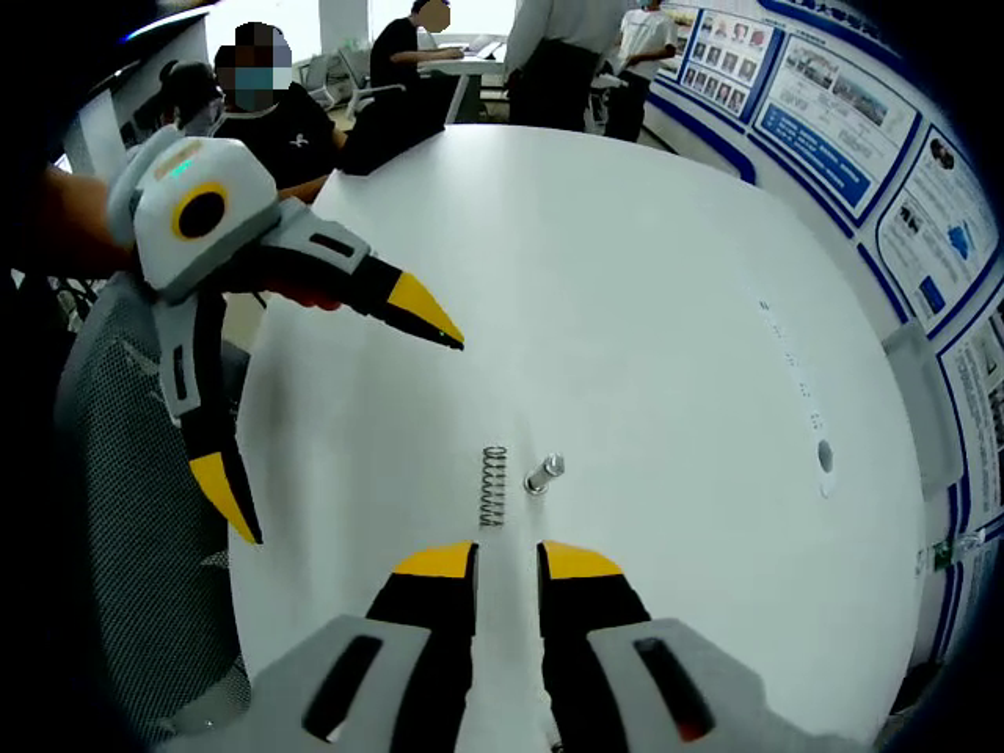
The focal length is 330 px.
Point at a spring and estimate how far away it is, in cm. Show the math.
Pixel: (493, 455)
Opposite edges: (491, 526), (493, 446)
Size in pixels = sqrt((493 - 491)^2 + (526 - 446)^2) = 80 px
Physical size: about 5.4 cm
Depth = focal length * physical size / size in pixels = 330 * 5.4 / 80 = 22.3 cm
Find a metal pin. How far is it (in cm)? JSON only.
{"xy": [552, 466], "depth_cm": 16.3}
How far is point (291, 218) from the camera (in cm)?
13.2
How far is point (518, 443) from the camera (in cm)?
22.7
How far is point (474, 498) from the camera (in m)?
0.207
